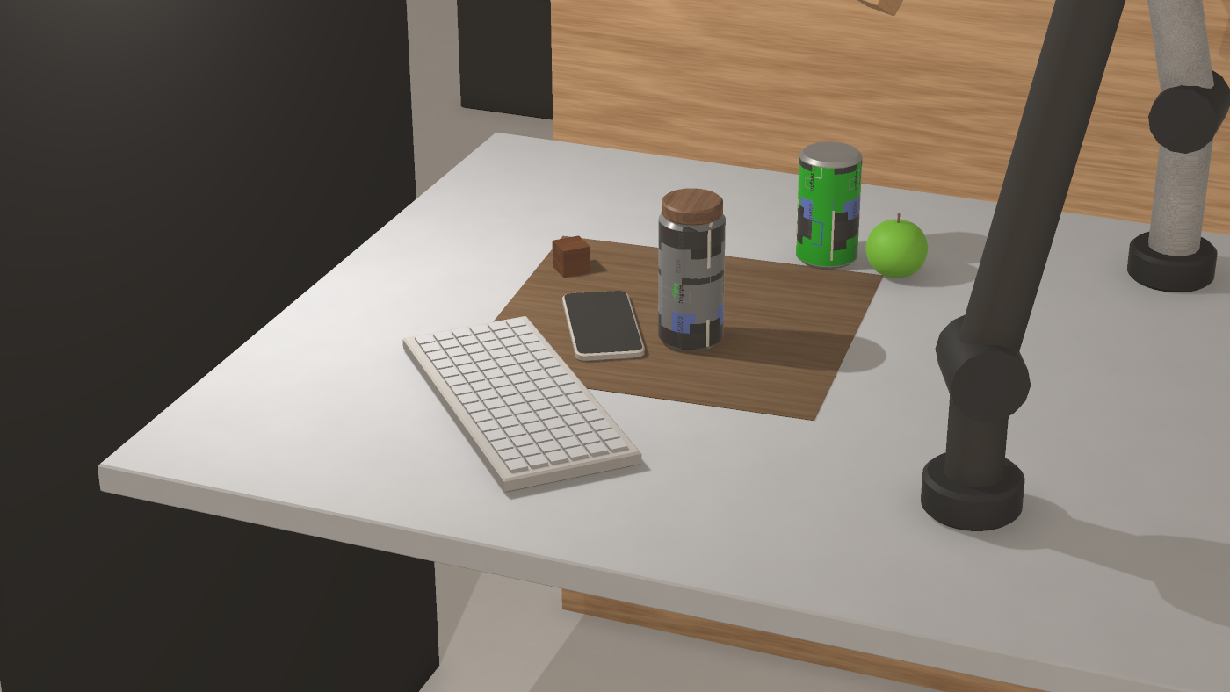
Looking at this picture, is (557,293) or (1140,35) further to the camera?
(1140,35)

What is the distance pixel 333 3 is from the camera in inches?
98.70

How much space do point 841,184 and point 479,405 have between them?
0.496m

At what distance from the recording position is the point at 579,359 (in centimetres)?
215.0

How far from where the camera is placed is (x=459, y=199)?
2513 mm

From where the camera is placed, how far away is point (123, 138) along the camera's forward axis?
84.48 inches

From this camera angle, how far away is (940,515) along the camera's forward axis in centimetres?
187.0

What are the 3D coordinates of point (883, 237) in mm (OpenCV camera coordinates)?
(279, -113, 2287)

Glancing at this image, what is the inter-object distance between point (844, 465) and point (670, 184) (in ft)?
2.189

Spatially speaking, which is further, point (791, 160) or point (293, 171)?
point (791, 160)

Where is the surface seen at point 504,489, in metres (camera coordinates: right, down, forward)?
(-0.096, 0.126, 1.923)

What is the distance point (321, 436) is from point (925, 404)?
56.5cm

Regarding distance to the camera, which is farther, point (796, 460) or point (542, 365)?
point (542, 365)

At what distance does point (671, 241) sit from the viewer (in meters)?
2.115

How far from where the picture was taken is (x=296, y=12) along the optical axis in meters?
2.430

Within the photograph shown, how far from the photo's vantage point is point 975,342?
1809mm

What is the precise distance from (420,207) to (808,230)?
459mm
